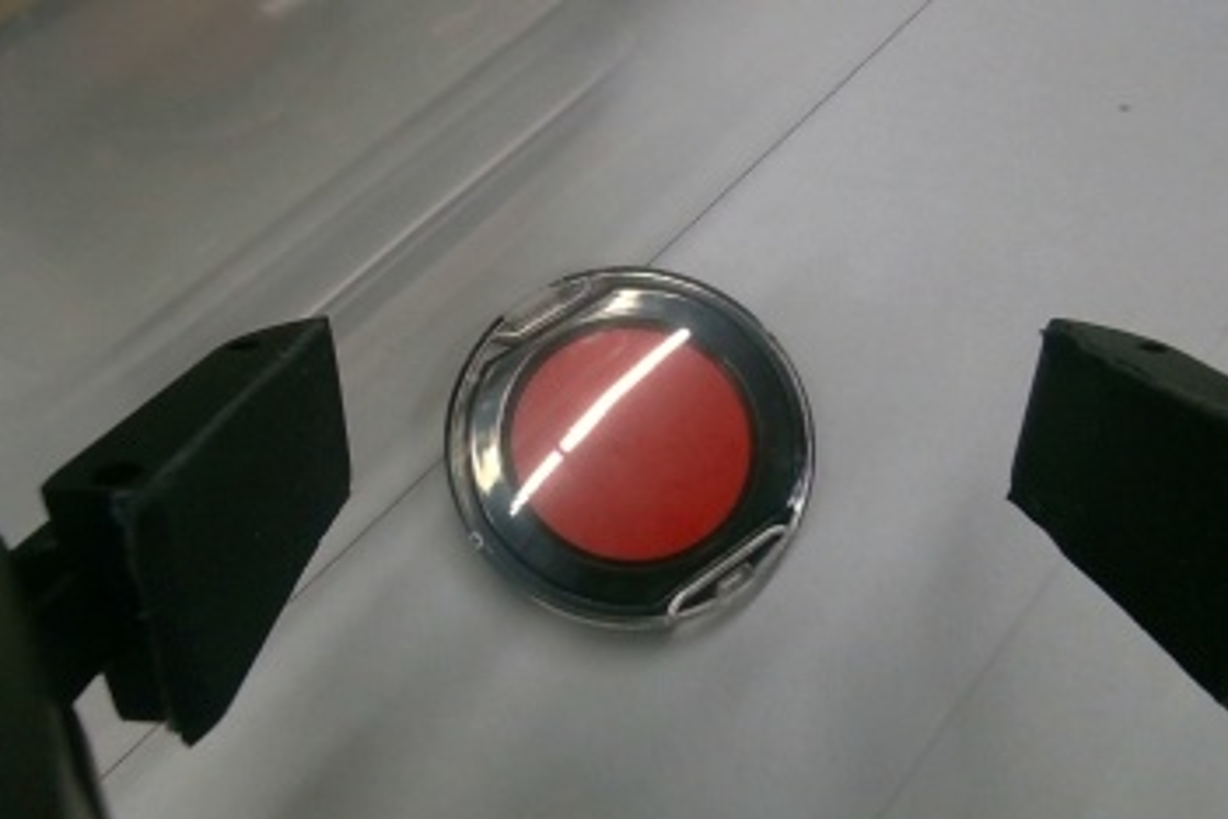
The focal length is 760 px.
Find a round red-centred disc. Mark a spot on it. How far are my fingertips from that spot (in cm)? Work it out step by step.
Where the fingertips would meet: pixel (667, 387), depth ≈ 10.8 cm
Round red-centred disc: pixel (631, 425), depth ≈ 12.9 cm
Forward = object depth - fingertip depth = 12.9 - 10.8 = 2.1 cm
Right of the fingertips ≈ -0.5 cm
Down from the fingertips ≈ 0.5 cm
Straight-line distance = √(forward² + right² + down²) = √(2.1² + (-0.5)² + 0.5²) = 2.2 cm
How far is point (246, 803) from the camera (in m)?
0.113
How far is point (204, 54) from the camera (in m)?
0.151
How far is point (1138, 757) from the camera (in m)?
0.127
